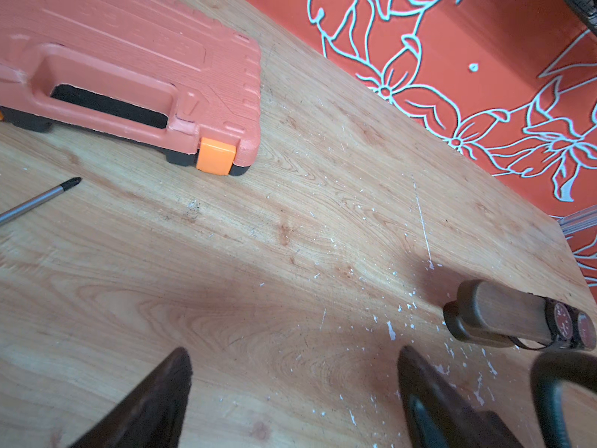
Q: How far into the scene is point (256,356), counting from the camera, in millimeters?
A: The depth is 207 millimeters.
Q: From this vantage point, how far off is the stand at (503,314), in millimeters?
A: Roughly 253 millimeters.
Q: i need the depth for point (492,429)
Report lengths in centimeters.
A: Its depth is about 6.2 centimeters.
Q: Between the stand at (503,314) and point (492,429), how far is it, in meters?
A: I get 0.247 meters.
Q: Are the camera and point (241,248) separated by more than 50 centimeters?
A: no
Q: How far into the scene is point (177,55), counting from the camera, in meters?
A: That's 0.219 meters.
